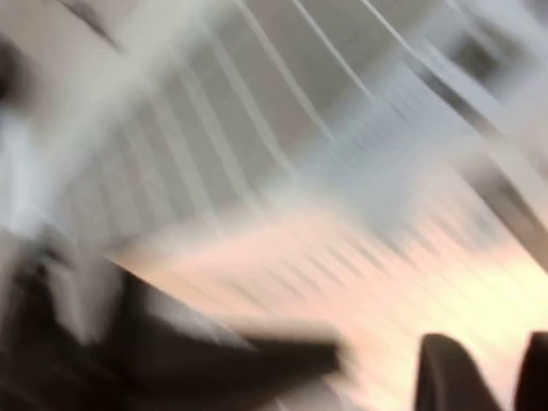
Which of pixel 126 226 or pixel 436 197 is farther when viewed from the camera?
pixel 126 226

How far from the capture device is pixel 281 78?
478 mm

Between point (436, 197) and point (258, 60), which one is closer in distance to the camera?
point (436, 197)

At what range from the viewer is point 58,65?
2.484 feet

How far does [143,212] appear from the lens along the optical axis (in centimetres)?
54.3

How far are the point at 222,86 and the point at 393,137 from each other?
0.650ft

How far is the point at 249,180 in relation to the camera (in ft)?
1.524

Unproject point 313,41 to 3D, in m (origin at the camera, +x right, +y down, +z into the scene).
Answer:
(0.031, -0.132, 0.468)

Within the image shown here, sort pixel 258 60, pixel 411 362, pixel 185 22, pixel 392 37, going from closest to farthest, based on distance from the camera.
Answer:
1. pixel 411 362
2. pixel 392 37
3. pixel 258 60
4. pixel 185 22

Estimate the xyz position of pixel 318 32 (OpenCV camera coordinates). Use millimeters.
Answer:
(36, -139, 467)

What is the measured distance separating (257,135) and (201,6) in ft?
0.637

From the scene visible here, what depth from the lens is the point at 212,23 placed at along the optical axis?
22.31 inches

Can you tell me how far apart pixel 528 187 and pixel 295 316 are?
6.76 inches

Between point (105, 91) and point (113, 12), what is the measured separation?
0.113 meters

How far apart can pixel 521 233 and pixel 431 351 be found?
23.4cm

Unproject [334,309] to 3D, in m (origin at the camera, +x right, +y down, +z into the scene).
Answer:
(0.040, 0.070, 0.379)

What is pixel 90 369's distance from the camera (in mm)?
197

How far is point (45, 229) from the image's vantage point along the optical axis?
0.657 m

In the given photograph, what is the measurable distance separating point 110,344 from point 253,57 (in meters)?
0.359

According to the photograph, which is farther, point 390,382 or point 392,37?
point 392,37

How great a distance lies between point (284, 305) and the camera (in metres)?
0.407

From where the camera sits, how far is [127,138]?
23.66 inches

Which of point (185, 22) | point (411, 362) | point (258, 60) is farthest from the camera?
point (185, 22)
